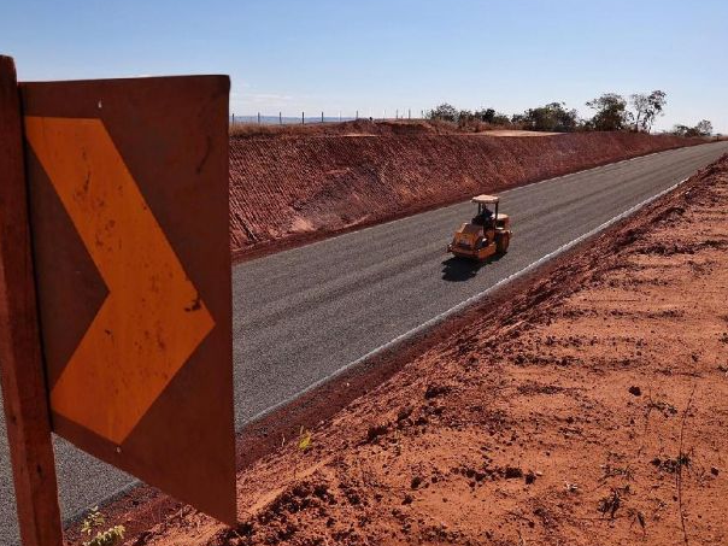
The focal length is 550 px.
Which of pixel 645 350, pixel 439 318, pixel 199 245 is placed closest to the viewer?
pixel 199 245

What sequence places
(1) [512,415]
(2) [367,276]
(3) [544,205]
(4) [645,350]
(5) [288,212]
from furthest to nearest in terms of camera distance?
(3) [544,205], (5) [288,212], (2) [367,276], (4) [645,350], (1) [512,415]

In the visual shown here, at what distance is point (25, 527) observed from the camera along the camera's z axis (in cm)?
198

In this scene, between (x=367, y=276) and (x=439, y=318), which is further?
(x=367, y=276)

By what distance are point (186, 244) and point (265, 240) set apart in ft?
63.0

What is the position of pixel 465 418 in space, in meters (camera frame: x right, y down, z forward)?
(1.02, 1.46, 5.56)

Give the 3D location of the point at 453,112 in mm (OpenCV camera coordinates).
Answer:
(11357, -20312, 70114)

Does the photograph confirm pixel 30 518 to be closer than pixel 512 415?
Yes

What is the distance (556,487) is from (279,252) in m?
15.5

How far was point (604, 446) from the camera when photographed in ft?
15.6

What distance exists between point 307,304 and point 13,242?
1175 cm

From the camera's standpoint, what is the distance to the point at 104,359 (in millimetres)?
1763

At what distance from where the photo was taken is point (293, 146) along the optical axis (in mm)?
25446

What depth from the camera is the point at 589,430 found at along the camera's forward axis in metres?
5.01

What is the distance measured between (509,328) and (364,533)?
210 inches

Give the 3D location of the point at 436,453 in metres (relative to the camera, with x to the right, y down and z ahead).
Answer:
(0.65, 1.62, 4.97)

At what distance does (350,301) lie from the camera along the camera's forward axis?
1372 cm

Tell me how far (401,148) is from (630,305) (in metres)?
24.2

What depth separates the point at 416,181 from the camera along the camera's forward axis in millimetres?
29624

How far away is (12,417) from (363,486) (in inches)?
127

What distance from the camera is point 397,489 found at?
4.48 m

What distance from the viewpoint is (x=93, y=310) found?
1749 millimetres

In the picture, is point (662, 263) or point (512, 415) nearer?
point (512, 415)
